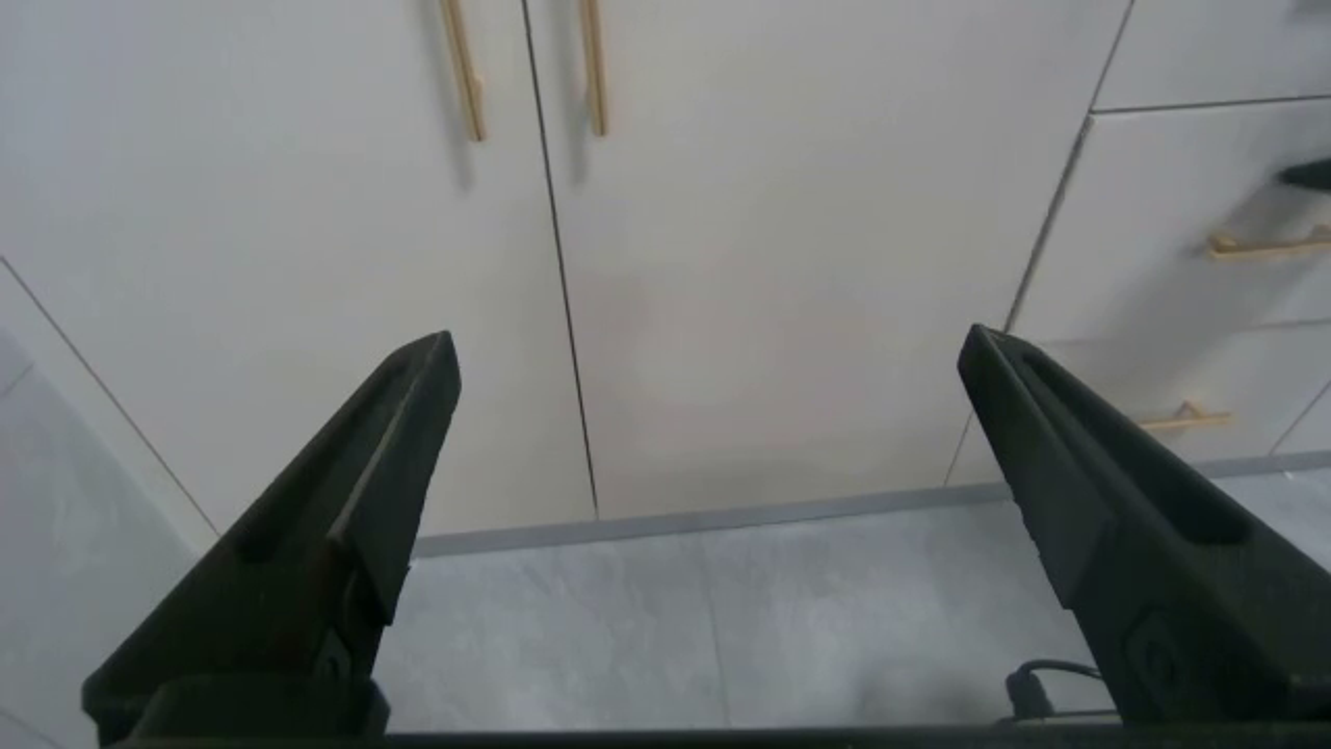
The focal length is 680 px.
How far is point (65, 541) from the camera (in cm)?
52.4
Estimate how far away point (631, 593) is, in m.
0.825
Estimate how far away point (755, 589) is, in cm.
82.6
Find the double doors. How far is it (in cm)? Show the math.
Position in the image: (791, 271)
Edge pixels: (13, 267), (1024, 267)
Apparent size = 1024 − 13 = 1011 px
Actual size ≈ 77.3 cm
Distance = focal length × actual size ÷ apparent size = 680 × 77.3 ÷ 1011 = 52.0 cm
